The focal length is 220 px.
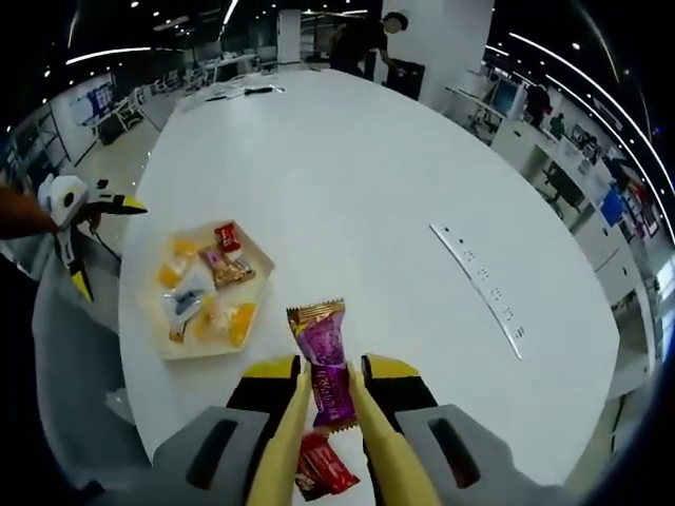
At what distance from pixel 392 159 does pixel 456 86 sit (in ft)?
7.774

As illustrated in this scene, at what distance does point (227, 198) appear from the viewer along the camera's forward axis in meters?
0.386

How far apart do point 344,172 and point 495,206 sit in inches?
15.01

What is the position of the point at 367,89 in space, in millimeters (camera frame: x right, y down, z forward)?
(180, -896, 926)

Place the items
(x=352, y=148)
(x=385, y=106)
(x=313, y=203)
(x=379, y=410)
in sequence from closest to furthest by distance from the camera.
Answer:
(x=379, y=410) → (x=313, y=203) → (x=352, y=148) → (x=385, y=106)

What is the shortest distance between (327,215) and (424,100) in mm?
2678

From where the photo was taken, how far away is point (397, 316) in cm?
28.0

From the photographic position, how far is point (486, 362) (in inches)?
9.47

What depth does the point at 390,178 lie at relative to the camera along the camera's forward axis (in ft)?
1.460

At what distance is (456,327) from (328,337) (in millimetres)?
232

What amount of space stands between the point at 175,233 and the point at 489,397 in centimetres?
53.9

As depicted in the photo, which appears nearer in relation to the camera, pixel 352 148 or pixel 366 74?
pixel 352 148

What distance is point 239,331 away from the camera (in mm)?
232

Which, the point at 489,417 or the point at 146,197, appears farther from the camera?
the point at 146,197

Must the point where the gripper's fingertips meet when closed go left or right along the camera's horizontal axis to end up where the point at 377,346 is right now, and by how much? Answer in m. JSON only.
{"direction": "right", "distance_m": 0.042}

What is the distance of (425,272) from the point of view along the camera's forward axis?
320 millimetres

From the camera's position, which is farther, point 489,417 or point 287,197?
point 287,197

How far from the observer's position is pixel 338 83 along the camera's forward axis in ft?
3.164

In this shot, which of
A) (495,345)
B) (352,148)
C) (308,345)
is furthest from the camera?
(352,148)

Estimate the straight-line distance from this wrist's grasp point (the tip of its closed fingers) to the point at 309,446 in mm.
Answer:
159

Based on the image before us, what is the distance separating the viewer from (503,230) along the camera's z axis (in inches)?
15.38

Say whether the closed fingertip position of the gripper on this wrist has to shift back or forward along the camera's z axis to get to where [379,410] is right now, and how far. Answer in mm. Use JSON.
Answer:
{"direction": "back", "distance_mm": 67}

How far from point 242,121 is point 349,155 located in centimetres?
42.6

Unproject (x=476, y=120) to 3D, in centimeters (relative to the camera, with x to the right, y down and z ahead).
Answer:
(181.7, -174.8, 200.4)

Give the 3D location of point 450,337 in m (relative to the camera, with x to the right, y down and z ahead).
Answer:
(0.162, 0.111, 0.263)

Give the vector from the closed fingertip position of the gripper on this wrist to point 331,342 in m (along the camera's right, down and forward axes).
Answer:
(-0.012, -0.003, 0.003)

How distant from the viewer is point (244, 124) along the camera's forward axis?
0.588m
